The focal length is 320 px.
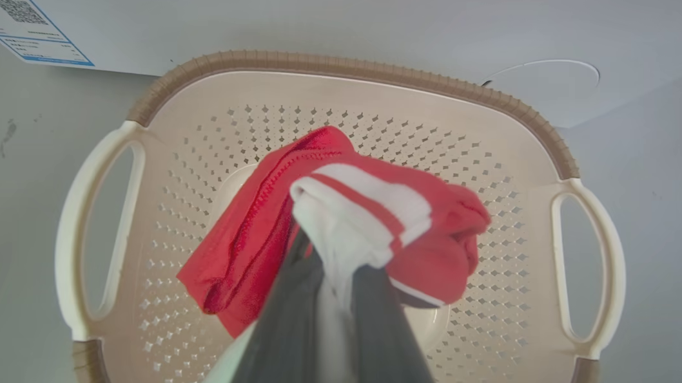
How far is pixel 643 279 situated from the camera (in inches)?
15.12

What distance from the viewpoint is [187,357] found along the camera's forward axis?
224mm

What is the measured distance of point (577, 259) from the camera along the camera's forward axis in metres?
0.374

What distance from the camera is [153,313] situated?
0.212m

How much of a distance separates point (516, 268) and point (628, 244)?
264mm

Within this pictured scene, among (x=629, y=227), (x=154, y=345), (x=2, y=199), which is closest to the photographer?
(x=154, y=345)

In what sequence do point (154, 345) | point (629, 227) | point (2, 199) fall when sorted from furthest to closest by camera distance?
point (629, 227)
point (2, 199)
point (154, 345)

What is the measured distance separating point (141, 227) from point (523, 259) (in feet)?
0.919

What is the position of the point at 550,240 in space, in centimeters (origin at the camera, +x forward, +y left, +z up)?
(23.0, -15.5, -3.6)

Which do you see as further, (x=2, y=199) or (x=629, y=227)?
(x=629, y=227)

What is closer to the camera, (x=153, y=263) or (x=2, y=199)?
(x=153, y=263)

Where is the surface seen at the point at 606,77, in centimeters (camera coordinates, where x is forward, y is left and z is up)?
(28.1, -24.2, 10.4)

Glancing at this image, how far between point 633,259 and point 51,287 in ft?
2.152

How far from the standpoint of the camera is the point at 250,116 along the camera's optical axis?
0.260 m

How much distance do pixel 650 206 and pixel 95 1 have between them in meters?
0.646

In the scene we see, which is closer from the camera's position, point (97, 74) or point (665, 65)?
point (665, 65)

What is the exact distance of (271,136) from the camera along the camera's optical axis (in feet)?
0.958

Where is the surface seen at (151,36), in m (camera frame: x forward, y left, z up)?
(0.263, 0.158, 0.130)

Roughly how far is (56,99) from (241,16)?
0.828 feet

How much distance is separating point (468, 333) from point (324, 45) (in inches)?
11.15

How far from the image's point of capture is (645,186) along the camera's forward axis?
0.418m

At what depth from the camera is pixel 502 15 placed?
0.221 m

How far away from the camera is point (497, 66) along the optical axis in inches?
10.85
